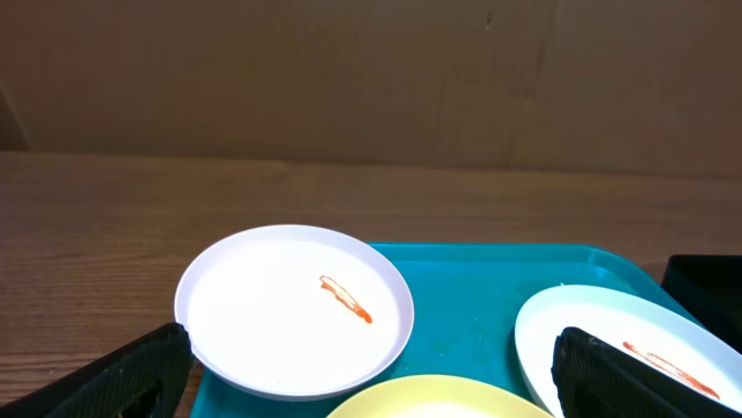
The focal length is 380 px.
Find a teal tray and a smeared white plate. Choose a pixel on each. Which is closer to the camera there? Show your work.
Teal tray: at (472, 280), depth ≈ 37.8 cm
Smeared white plate: at (295, 347), depth ≈ 28.3 cm
Comparison: 28.3 < 37.8
Closer: smeared white plate
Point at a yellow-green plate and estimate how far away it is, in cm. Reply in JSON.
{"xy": [426, 395], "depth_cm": 24.6}
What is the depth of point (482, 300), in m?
0.35
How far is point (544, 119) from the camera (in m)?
0.61
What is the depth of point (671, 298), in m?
0.35
